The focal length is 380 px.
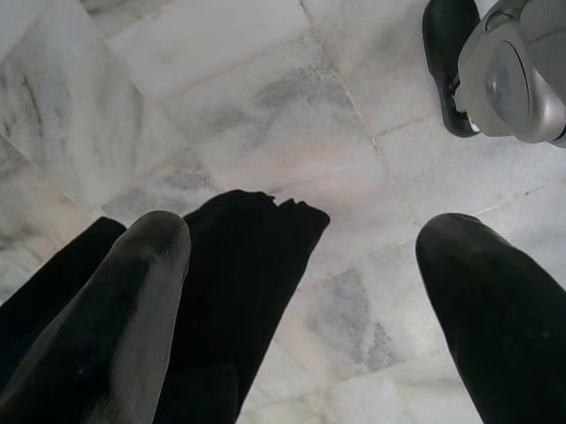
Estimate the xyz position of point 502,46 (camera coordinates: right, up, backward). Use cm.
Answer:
(13.7, 10.3, -24.2)

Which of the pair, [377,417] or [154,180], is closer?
[154,180]

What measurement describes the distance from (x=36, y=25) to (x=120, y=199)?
30.6 centimetres

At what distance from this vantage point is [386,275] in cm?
66.3

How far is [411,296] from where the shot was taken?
0.669m

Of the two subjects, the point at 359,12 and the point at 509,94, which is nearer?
the point at 509,94

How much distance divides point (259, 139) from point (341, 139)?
12.8 centimetres

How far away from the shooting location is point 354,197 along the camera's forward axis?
617 mm

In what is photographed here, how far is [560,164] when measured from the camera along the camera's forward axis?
0.533m

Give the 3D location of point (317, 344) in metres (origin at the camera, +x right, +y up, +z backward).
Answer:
(0.069, -0.262, -0.763)

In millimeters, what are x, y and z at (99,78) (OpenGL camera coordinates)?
(-296, 216, -616)

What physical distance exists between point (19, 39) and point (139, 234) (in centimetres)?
72.6

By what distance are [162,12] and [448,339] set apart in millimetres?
600

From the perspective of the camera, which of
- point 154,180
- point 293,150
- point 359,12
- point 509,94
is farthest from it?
point 154,180

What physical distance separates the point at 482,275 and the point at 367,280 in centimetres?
62.1

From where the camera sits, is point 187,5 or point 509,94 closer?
point 509,94

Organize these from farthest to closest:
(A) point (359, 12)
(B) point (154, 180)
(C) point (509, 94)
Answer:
(B) point (154, 180) > (A) point (359, 12) > (C) point (509, 94)

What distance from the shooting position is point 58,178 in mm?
727

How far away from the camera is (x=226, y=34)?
0.548m

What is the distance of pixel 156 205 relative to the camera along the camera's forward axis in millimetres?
705

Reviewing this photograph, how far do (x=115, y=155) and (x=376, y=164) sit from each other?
17.60 inches

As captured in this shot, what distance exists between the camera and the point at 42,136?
69.3cm

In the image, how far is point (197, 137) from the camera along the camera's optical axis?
2.059 feet
